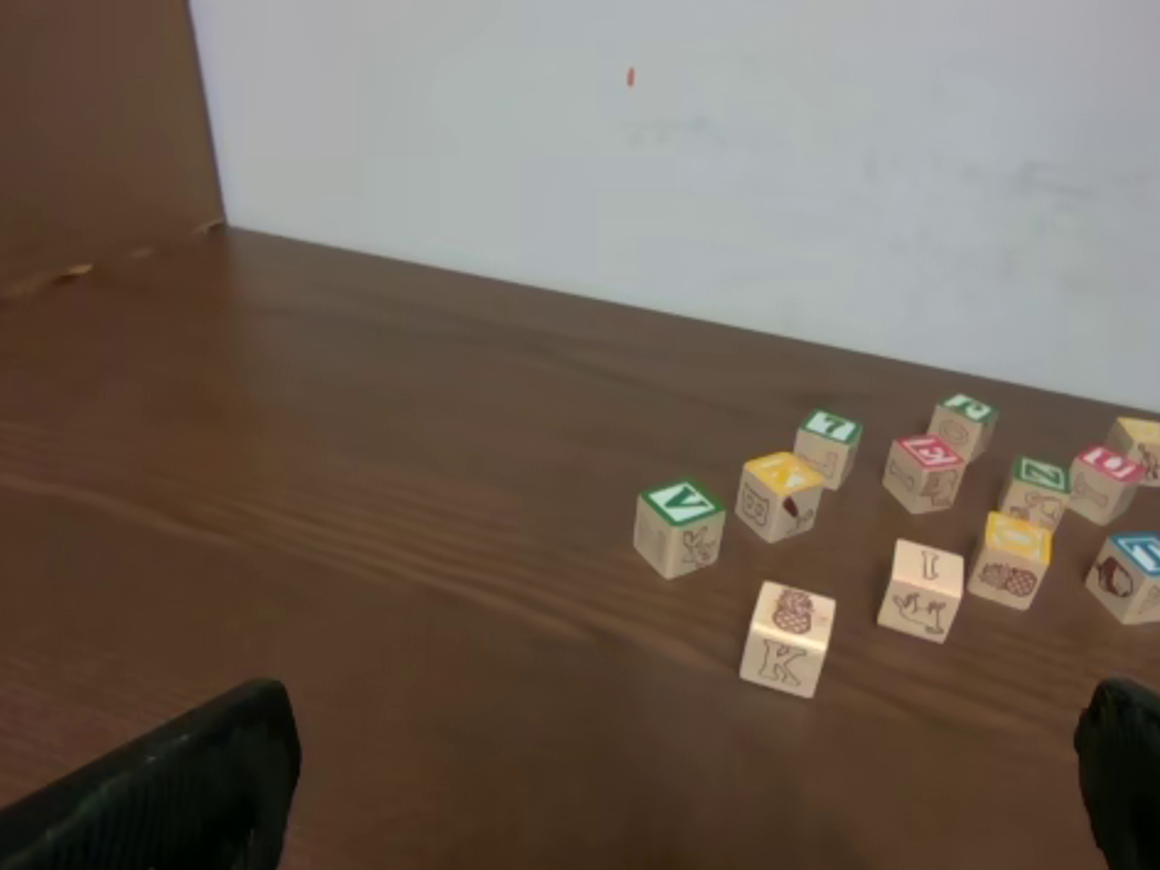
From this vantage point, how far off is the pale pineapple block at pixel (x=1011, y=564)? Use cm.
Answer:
Depth: 36.7 cm.
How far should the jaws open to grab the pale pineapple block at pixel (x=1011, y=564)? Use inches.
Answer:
It's about 1.2 in across.
